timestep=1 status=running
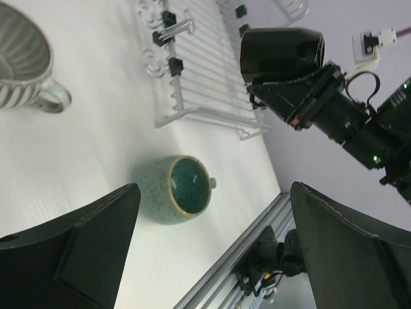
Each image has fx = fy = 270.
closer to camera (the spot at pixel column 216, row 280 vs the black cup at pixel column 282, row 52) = black cup at pixel column 282, row 52
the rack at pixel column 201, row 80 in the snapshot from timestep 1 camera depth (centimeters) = 63
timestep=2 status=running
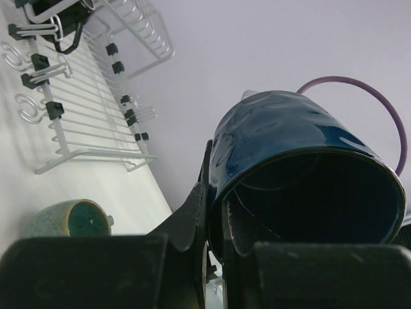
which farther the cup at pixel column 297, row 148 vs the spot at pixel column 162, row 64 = spot at pixel column 162, row 64
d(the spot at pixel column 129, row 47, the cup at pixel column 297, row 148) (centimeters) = 86
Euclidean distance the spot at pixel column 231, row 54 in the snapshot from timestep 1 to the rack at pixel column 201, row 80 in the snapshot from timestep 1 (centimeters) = 21
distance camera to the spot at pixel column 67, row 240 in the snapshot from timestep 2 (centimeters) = 3
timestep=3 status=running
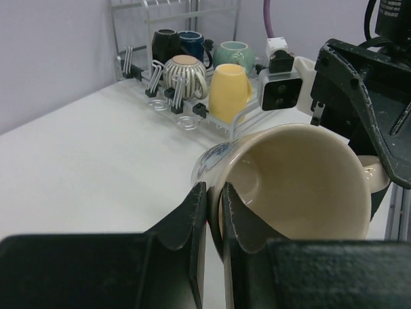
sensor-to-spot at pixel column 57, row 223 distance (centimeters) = 40
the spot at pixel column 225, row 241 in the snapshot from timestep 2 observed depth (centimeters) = 7
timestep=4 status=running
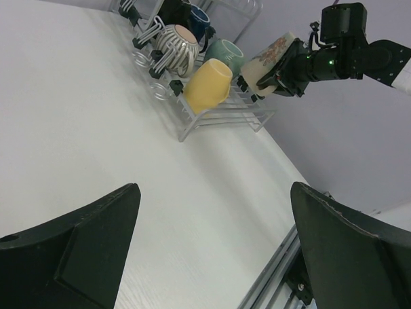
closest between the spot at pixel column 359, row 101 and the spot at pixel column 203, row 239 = spot at pixel column 203, row 239
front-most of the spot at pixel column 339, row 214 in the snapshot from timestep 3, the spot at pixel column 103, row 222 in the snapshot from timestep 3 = spot at pixel column 339, row 214 in the snapshot from timestep 3
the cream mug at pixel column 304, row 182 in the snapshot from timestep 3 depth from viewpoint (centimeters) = 18
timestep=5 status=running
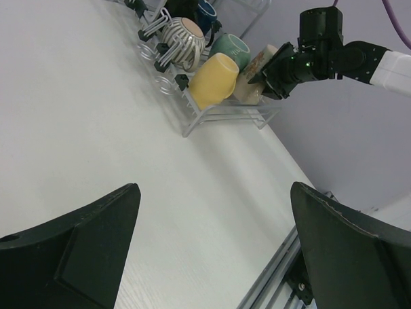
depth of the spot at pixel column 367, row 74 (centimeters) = 41
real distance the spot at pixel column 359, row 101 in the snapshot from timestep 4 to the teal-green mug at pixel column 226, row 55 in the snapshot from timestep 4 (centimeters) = 38
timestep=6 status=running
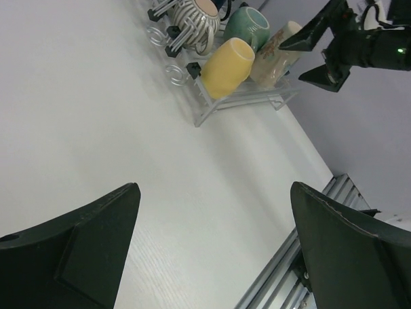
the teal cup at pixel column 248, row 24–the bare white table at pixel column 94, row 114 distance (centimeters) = 41
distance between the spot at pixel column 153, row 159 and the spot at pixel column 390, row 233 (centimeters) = 41
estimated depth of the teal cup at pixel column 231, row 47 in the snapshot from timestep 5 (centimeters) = 66
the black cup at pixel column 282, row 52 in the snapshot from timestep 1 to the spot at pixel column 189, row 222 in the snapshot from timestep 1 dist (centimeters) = 33
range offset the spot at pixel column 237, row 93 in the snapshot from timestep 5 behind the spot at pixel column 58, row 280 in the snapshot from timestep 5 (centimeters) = 59
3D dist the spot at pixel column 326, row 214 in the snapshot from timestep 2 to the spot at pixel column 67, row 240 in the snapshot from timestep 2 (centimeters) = 15
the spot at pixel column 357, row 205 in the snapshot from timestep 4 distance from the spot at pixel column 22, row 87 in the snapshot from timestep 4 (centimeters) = 87
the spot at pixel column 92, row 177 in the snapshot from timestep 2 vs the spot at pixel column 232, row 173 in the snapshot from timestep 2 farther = spot at pixel column 92, row 177 in the snapshot from timestep 2
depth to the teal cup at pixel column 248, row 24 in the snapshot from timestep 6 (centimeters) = 61
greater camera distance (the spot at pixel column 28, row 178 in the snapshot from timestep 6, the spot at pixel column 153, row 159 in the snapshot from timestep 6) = spot at pixel column 153, row 159 in the snapshot from timestep 6
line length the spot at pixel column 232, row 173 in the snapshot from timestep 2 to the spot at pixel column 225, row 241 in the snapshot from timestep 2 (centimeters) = 4
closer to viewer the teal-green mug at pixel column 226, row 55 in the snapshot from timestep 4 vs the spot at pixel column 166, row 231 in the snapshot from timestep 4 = spot at pixel column 166, row 231 in the snapshot from timestep 4
